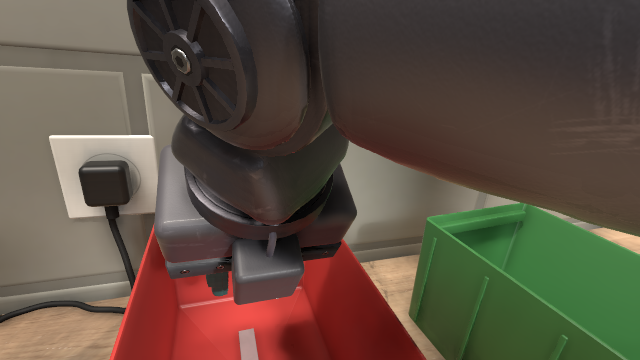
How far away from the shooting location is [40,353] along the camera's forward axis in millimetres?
273

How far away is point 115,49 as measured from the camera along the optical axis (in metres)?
0.261

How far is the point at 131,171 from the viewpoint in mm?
299

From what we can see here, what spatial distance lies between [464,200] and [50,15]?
0.506 m

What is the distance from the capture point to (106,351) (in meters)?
0.280

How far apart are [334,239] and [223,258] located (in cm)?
6.0

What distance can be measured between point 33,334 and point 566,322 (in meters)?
0.440

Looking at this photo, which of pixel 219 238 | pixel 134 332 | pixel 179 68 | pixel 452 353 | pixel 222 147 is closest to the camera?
pixel 179 68

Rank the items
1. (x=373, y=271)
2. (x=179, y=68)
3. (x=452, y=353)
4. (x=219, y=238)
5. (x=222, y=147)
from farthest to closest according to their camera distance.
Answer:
(x=373, y=271), (x=452, y=353), (x=219, y=238), (x=222, y=147), (x=179, y=68)

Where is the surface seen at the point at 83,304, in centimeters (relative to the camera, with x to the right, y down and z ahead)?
(-24.6, 13.0, 31.9)

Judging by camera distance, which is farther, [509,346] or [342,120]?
[509,346]

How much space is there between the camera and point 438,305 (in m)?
0.298

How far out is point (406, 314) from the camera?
35.0cm

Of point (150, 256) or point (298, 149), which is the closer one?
point (298, 149)

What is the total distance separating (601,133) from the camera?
0.038 m

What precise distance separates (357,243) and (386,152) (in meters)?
0.377

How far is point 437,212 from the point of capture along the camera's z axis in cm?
45.1

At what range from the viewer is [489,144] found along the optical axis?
1.84 inches

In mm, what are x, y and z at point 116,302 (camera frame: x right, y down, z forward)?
(-221, 133, 333)

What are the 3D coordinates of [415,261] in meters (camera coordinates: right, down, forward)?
(0.139, 0.118, 0.446)

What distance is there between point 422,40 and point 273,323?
0.329 m

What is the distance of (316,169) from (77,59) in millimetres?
260

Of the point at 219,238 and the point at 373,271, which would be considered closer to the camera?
the point at 219,238
